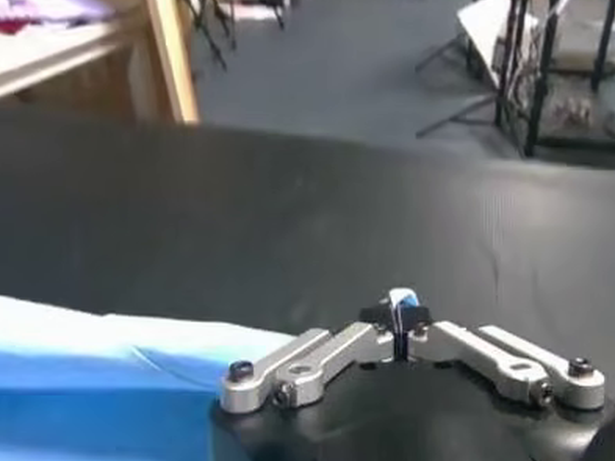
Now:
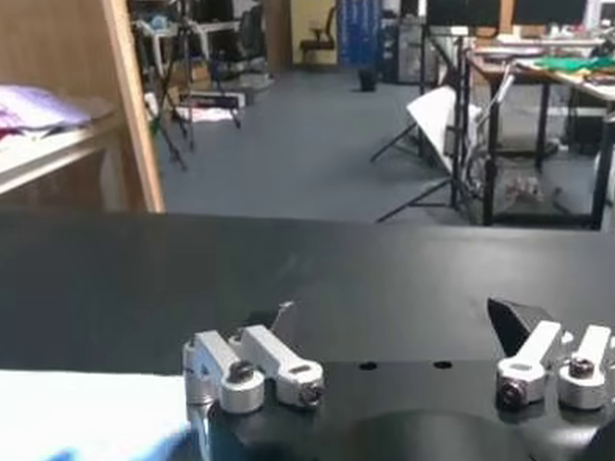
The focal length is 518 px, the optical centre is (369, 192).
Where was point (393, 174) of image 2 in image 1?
[437, 86]
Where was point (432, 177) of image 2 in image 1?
[478, 92]
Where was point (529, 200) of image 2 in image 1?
[579, 124]
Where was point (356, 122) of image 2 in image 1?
[403, 28]
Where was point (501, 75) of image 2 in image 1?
out of view
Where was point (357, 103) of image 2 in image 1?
[407, 8]
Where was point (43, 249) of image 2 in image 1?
[43, 153]
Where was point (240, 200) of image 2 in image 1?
[278, 105]
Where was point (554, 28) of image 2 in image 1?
out of view
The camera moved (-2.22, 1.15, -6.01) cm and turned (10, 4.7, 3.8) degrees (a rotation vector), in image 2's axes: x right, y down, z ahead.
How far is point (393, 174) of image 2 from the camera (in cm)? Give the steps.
Same point in image 1: (437, 86)
Lens distortion: small
With the camera's turn undone = (437, 86) rotated by (-10, -4.7, -3.8) degrees = (389, 175)
Disparity in x = 389 − 393 = -4 px, too small to triangulate
Depth ≈ 324.6 cm
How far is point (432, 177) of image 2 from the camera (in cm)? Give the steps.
Same point in image 1: (478, 92)
Lens distortion: small
With the camera's turn undone = (478, 92) rotated by (-10, -4.7, -3.8) degrees = (429, 179)
Disparity in x = 429 − 432 = -3 px, too small to triangulate
Depth ≈ 319.7 cm
